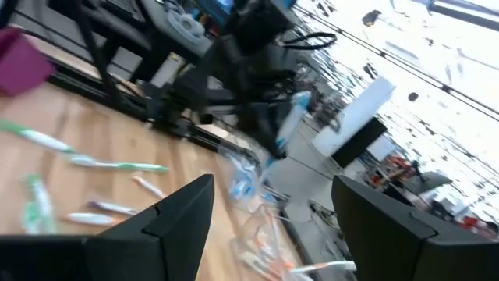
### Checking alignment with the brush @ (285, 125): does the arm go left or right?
right

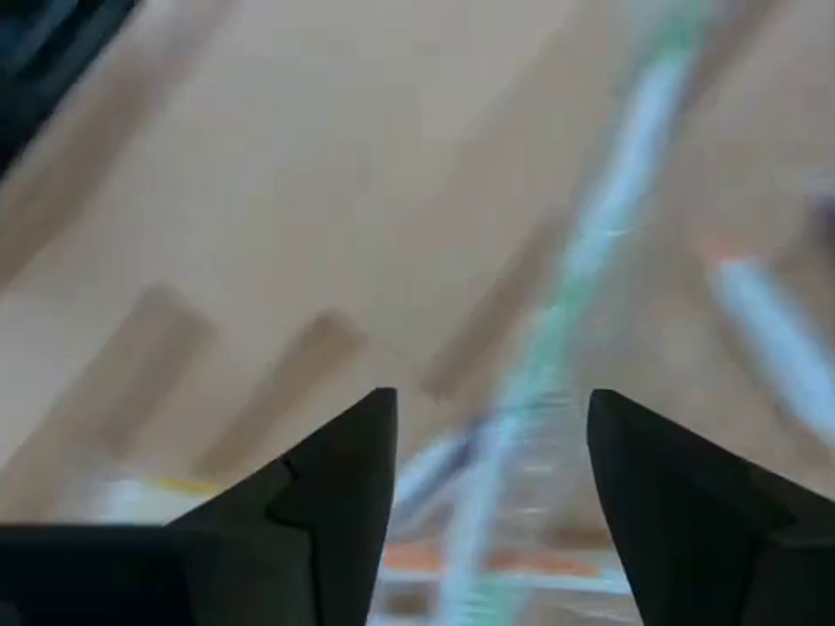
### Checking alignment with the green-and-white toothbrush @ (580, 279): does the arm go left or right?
right

